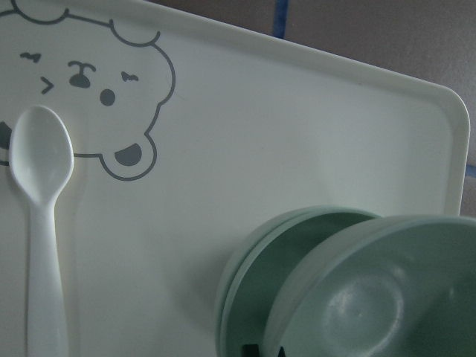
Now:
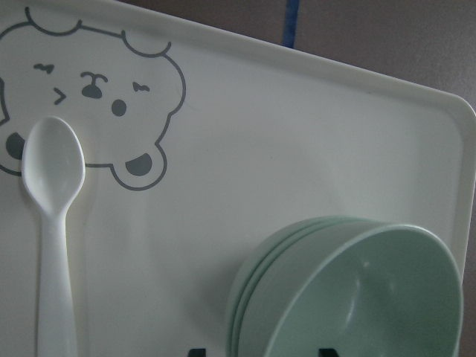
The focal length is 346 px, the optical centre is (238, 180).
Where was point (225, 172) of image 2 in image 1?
[215, 162]
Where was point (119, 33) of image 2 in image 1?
[107, 22]
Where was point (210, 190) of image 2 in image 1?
[200, 181]
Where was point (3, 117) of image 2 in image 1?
out of view
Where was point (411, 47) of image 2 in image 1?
[402, 38]
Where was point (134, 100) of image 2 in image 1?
[123, 90]
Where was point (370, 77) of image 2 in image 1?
[361, 69]
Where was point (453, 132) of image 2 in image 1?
[442, 123]
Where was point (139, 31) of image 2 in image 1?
[128, 20]
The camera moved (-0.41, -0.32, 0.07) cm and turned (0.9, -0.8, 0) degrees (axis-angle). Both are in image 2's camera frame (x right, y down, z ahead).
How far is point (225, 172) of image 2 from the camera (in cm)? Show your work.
Match in image 1: (215, 162)
Lens distortion: small
Corrected for the turn = (215, 162) rotated by (-0.9, 0.8, 0) degrees = (220, 167)
Disparity in x = 220 − 225 = -5 px, too small to triangulate
Depth ≈ 25.2 cm
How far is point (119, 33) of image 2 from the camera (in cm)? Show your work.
Match in image 1: (107, 22)
Lens distortion: small
Corrected for the turn = (107, 22) rotated by (-0.9, 0.8, 0) degrees = (113, 29)
Disparity in x = 113 − 119 = -6 px, too small to triangulate
Depth ≈ 23.0 cm
